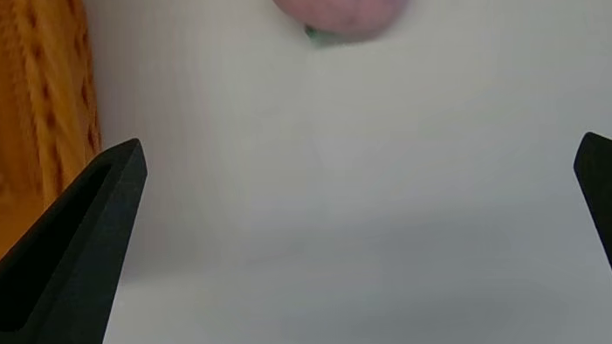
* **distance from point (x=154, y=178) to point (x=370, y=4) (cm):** 13.9
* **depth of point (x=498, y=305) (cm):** 27.5
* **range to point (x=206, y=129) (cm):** 28.8
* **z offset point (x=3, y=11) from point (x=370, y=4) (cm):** 4.3
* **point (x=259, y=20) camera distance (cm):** 28.4
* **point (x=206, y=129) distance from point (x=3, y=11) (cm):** 12.3
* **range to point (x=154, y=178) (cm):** 29.2
